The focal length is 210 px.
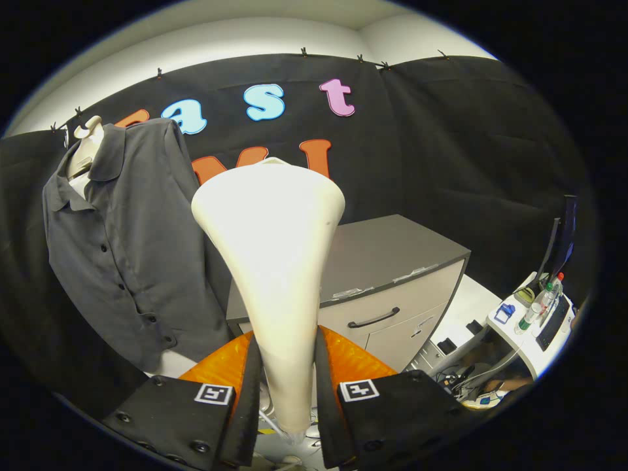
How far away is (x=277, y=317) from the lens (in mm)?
112

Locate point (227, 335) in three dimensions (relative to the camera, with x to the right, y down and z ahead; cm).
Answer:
(-19.3, 26.6, 41.7)

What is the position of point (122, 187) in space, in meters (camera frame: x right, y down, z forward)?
(-0.364, -0.115, 0.279)

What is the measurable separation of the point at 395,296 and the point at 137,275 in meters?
0.551

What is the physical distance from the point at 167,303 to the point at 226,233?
397 millimetres

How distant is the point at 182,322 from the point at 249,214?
43.5 cm

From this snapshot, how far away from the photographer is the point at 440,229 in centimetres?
118.2

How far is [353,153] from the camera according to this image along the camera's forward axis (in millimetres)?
1169

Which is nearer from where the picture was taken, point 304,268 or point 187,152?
point 304,268

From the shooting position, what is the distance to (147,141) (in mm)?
282

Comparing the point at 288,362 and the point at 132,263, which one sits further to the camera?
the point at 132,263

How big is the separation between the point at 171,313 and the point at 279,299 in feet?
1.362

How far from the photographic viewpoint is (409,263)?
1.431ft

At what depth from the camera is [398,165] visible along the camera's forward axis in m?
1.282

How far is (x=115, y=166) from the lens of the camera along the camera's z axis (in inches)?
10.10

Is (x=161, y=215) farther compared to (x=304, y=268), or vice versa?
(x=161, y=215)

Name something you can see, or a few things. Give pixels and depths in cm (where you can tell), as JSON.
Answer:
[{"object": "cream mannequin", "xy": [84, 147]}, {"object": "buttoned shirt", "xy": [124, 248], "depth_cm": 30.9}, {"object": "garment steamer", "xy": [272, 262], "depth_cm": 11.3}, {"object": "cabinet", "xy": [385, 262], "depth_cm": 45.4}]

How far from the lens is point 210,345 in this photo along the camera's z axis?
0.400 metres
